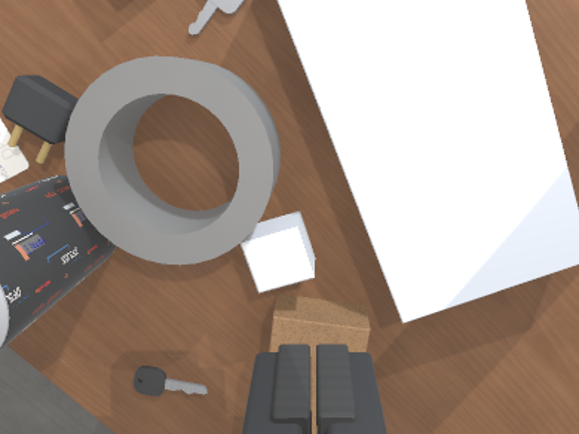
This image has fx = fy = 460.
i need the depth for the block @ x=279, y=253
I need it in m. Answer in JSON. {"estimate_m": 0.271}
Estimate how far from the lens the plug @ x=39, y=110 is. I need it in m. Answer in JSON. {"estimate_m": 0.270}
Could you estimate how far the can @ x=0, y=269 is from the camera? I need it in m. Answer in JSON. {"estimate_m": 0.199}
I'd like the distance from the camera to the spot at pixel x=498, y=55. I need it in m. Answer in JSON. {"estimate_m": 0.237}
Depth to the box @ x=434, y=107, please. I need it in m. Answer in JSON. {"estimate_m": 0.247}
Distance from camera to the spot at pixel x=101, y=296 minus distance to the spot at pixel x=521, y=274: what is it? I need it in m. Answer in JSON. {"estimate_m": 0.057}
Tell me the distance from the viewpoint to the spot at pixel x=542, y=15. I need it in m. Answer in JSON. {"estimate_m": 0.258}
